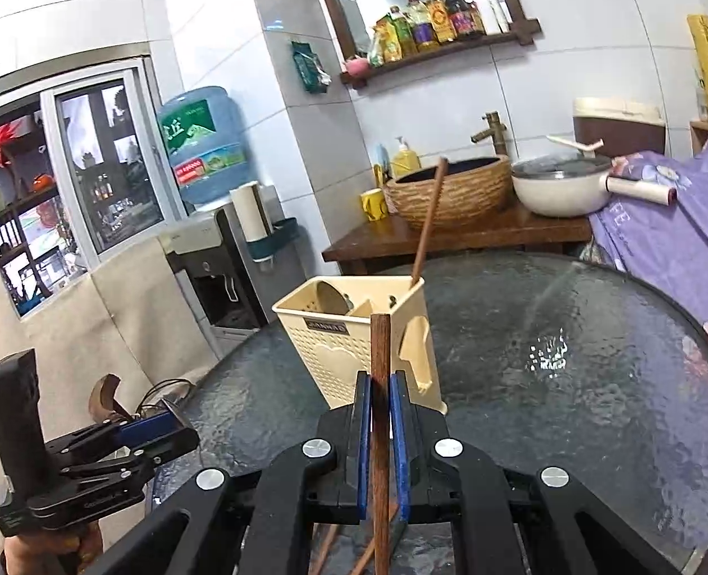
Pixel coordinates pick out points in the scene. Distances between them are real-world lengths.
Measured point to point, the point at 161,340 and the point at 309,101 are 98.8 cm apart.
Comparing the point at 265,139 with the point at 567,184, the object at greater depth is the point at 265,139.
Subtracting the depth of the point at 479,480 from that of the point at 406,116 gives 113.4 cm.
In this image, the depth of the point at 157,188 is roughly 113.0 cm.
Relative to the camera, the point at 161,340 sits at a depth of 110.4 cm.
The range from the camera to the point at 309,101 is 106.3 cm.
